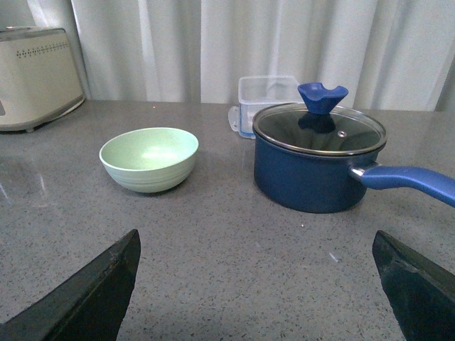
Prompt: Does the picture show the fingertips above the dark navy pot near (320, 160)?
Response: No.

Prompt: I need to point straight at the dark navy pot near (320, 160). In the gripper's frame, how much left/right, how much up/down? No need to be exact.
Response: Right 9cm / down 7cm.

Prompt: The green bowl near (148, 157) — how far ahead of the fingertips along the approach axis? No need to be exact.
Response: 32cm.

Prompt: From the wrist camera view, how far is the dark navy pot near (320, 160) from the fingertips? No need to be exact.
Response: 23cm.

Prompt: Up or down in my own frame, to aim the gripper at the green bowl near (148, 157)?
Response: Down.

